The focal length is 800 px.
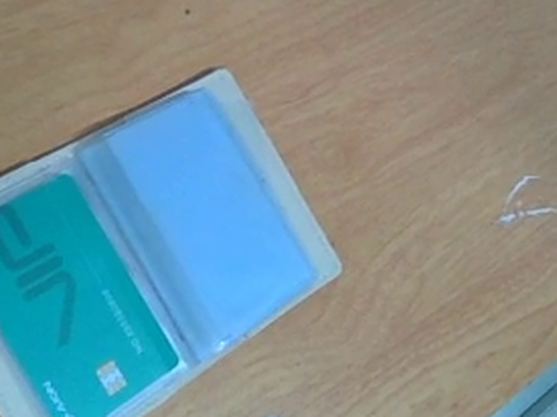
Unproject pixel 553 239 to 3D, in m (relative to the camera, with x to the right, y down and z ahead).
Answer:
(0.146, 0.016, 0.448)

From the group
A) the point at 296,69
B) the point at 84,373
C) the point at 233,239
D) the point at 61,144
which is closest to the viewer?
the point at 84,373

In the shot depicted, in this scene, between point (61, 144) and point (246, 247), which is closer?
point (61, 144)

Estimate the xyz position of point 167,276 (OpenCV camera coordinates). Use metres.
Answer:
(-0.044, 0.026, 0.308)

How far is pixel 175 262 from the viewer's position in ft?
1.020

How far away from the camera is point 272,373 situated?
1.089ft

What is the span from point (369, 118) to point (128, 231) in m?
0.148

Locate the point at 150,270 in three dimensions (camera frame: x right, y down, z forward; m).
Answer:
(-0.050, 0.024, 0.306)

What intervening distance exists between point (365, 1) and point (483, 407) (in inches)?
8.23

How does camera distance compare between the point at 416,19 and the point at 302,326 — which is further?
the point at 416,19

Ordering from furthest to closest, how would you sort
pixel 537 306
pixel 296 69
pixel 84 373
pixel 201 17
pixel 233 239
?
pixel 537 306
pixel 296 69
pixel 201 17
pixel 233 239
pixel 84 373

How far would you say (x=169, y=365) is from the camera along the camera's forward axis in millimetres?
301

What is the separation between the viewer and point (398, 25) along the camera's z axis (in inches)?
16.72

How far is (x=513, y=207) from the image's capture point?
1.432ft

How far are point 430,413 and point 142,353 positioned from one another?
0.481 feet

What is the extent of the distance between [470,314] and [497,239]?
46 mm

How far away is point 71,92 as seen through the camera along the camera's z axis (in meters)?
0.313

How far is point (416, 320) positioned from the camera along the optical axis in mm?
381

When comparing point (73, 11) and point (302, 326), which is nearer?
point (73, 11)

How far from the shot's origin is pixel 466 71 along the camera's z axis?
1.456 feet

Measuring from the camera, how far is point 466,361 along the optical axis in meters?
0.392

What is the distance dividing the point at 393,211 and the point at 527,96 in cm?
13.1

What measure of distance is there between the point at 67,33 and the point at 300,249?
13.4 centimetres
